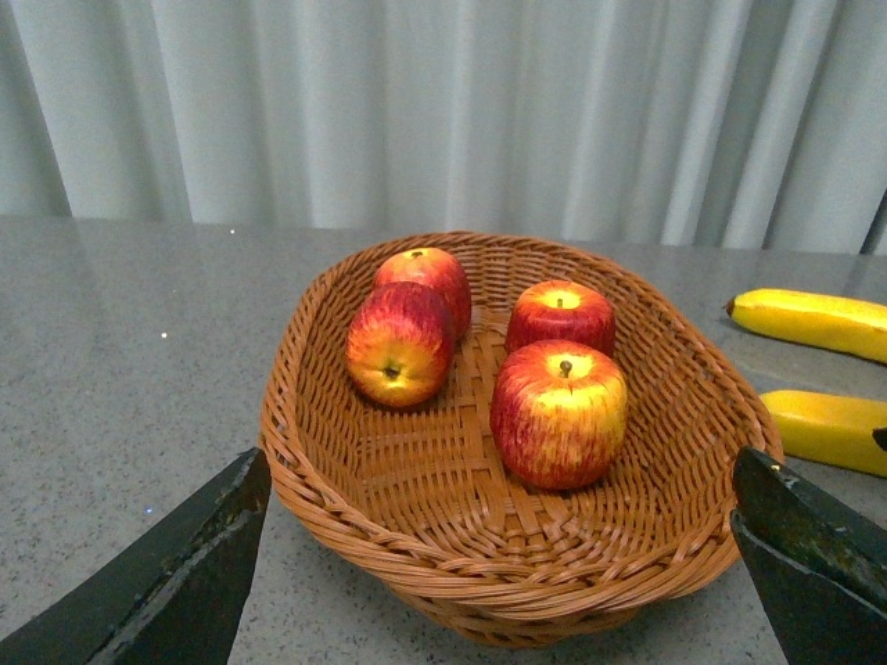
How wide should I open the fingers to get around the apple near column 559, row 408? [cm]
About 6.5 centimetres, judging by the image.

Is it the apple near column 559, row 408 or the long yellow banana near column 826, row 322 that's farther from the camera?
The long yellow banana is the more distant one.

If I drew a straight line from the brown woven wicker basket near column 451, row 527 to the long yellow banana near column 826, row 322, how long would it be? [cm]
About 36.2 centimetres.

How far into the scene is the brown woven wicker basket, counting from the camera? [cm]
Estimated at 25.9 centimetres.

